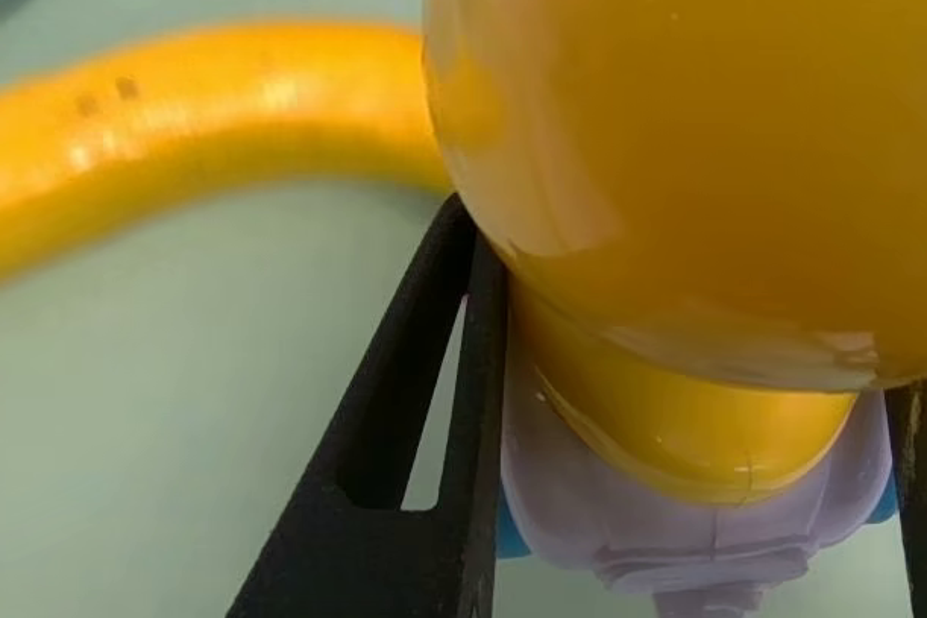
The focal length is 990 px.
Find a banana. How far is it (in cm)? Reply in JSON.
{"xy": [228, 107], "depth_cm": 22.0}
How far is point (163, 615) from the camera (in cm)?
20.1
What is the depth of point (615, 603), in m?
0.207
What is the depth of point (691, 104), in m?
0.068
